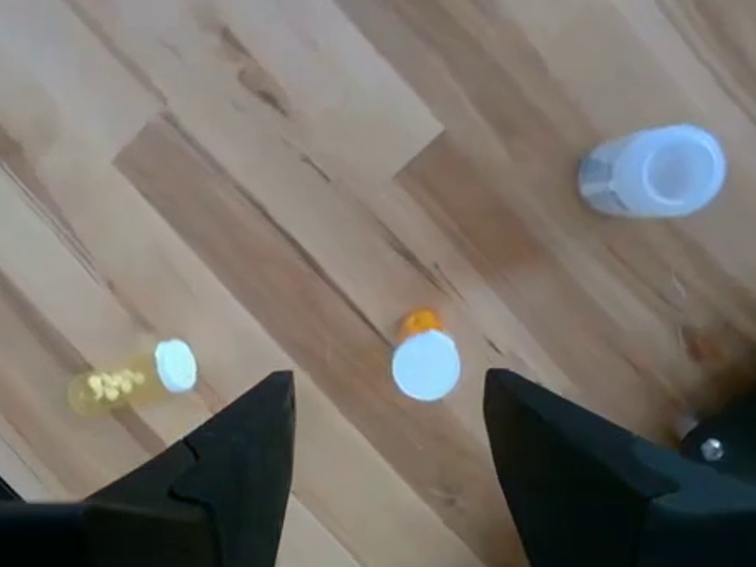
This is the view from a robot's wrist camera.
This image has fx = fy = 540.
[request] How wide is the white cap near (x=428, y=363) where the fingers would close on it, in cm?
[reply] 2.6
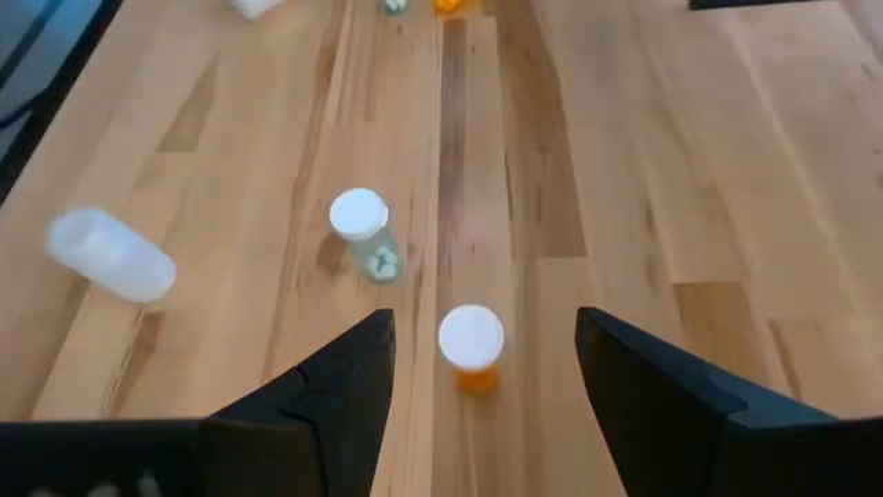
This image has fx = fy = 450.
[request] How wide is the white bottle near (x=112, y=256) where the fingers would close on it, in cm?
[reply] 3.3
